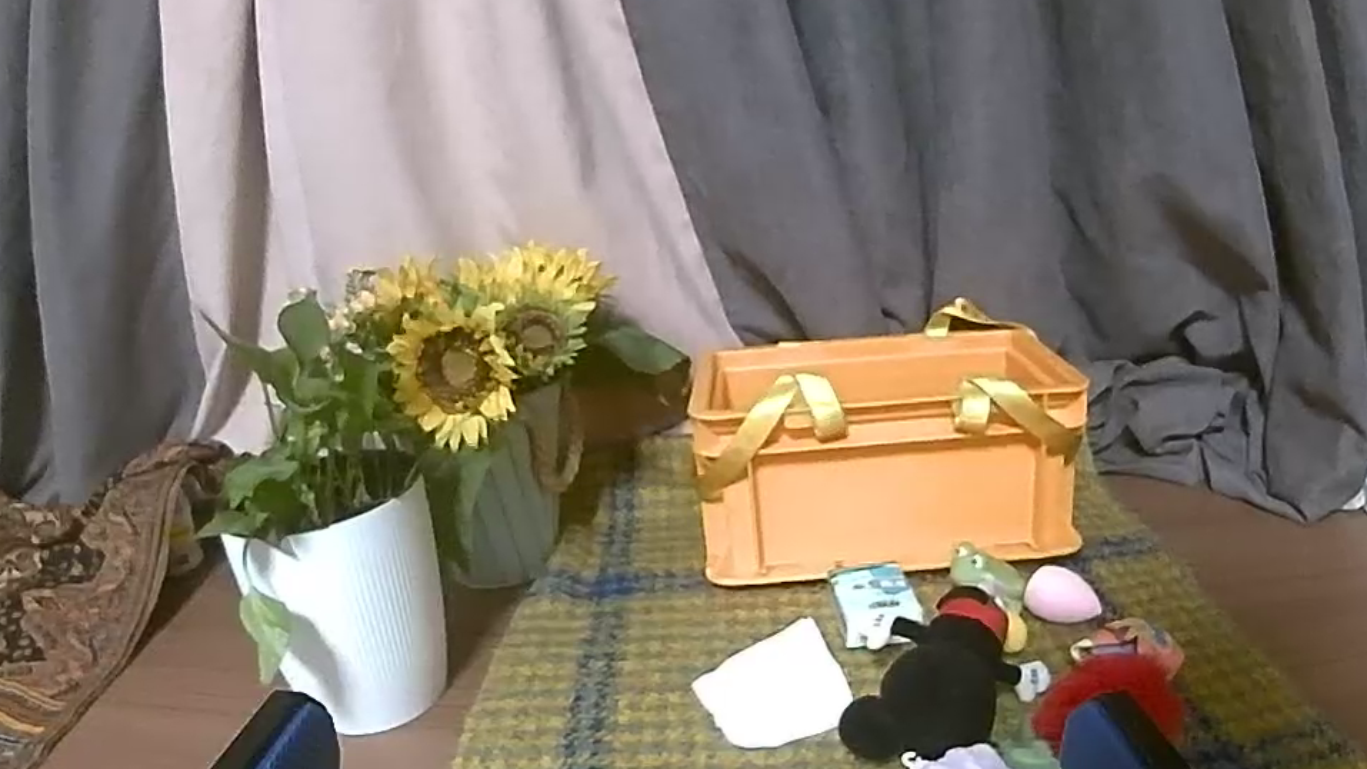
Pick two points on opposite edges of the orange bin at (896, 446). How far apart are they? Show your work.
Actual span ≈ 28.1 cm
Edge pixels: (696, 465), (1083, 430)
Span in the image = √((1083 - 696)² + (465 - 430)²) = 389 px
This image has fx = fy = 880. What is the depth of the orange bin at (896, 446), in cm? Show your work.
Depth = focal length · actual span / span in the image = 880 · 28.1 / 389 = 63.6 cm
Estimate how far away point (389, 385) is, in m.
0.57
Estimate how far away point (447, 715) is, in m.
0.54
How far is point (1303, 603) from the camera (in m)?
0.53
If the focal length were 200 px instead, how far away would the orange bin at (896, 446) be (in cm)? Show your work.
Depth = focal length · actual span / span in the image = 200 · 28.1 / 389 = 14.4 cm
